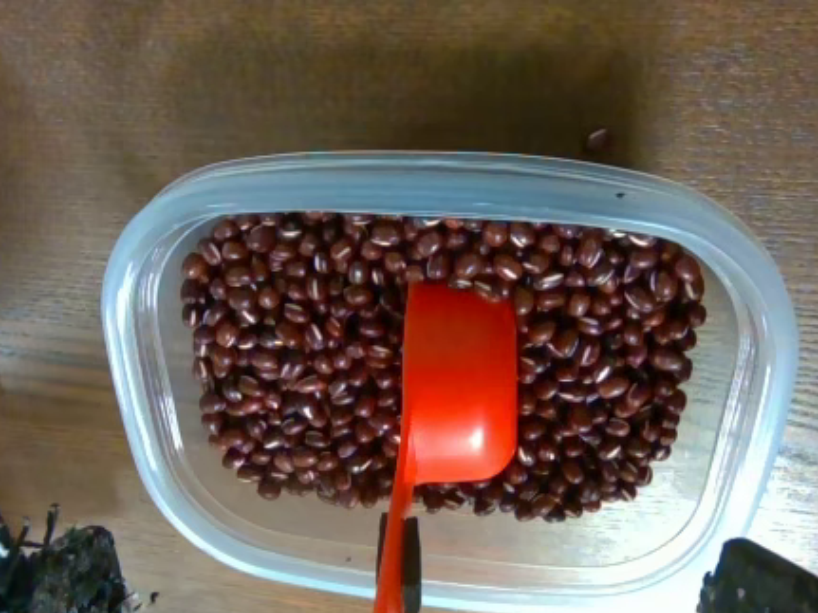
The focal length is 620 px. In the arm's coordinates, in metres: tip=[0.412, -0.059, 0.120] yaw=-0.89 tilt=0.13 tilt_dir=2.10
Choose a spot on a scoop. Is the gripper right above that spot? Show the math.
Scoop: at (458, 340)
Going straight down, the gripper lands at: (456, 383)
Offset right in the picture: about -0.001 m
Offset up in the picture: about 0.008 m
Picture right, in the arm's axes = (cos(yaw), sin(yaw)) = (cos(-0.89), sin(-0.89)) = (0.629, -0.777)
Picture up, in the arm's axes = (-sin(yaw), cos(yaw)) = (0.777, 0.629)
Move = offset right * picture right + offset up * picture up = -0.001 * (0.629, -0.777) + 0.008 * (0.777, 0.629) = (0.006, 0.006) m
New position = tip + move = (0.412, -0.059) + (0.006, 0.006) = (0.418, -0.053) m
Distance to move = sqrt(0.006^2 + 0.006^2) = 0.008 m
Lined up (within 0.02 m)? 0.008 < 0.02, so yes
